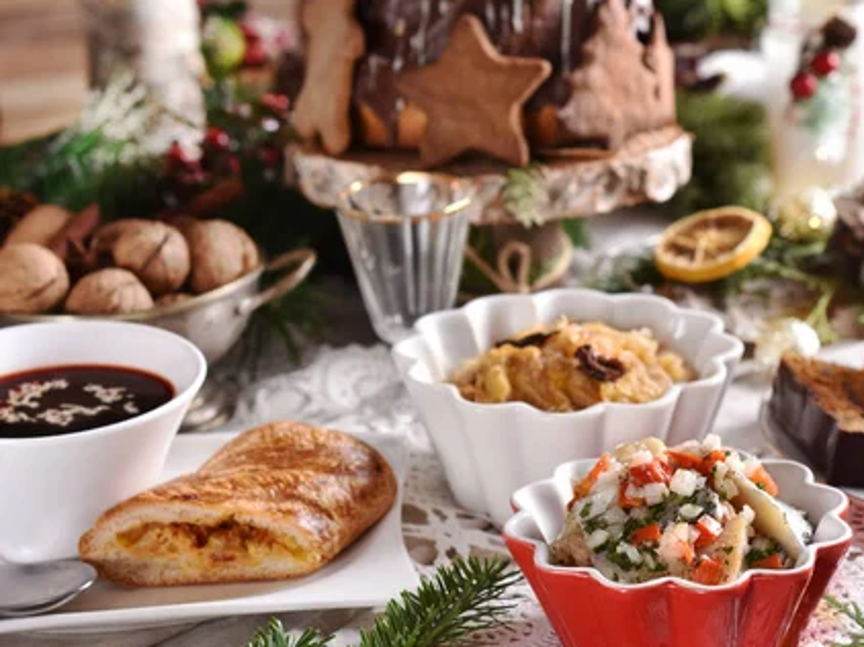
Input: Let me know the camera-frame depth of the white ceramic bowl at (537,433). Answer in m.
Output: About 0.891 m.
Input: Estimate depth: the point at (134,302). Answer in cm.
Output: About 98.4 cm.
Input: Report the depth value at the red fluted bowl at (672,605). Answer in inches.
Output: About 30.0 in.
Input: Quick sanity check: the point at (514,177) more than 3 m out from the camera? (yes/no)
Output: No.
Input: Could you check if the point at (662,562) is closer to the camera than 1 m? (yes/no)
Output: Yes.
